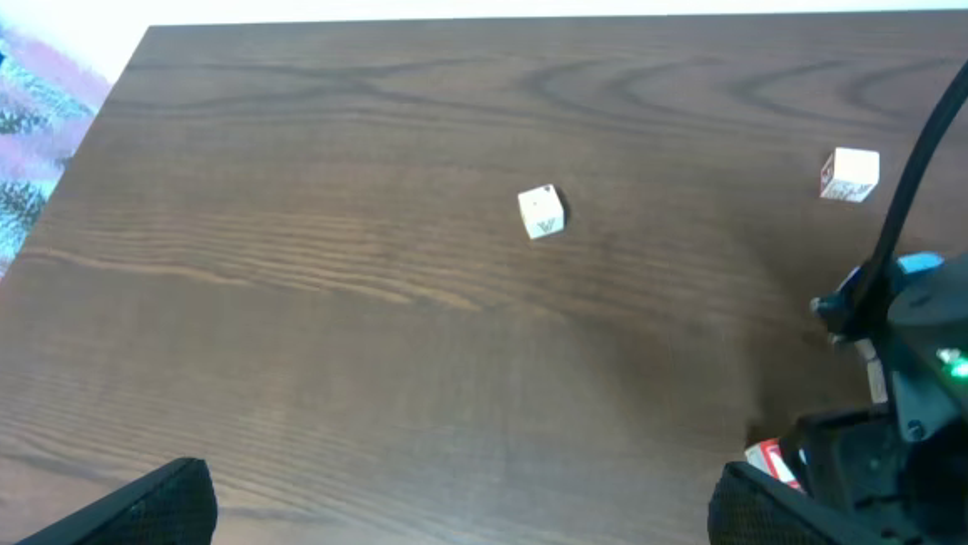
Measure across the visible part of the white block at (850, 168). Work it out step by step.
True span ≈ 3.8 cm
Opposite edges: (847, 199), (853, 149)
Apparent span = √((853 − 847)² + (199 − 149)²) = 50 px
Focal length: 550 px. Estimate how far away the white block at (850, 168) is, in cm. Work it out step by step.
Depth = focal length × true span / apparent span = 550 × 3.8 / 50 = 41.8 cm
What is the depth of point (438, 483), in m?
0.402
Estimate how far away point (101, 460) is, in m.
0.458
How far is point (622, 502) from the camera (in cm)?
37.6
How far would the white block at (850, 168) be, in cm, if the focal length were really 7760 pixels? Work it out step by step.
Depth = focal length × true span / apparent span = 7760 × 3.8 / 50 = 589.8 cm
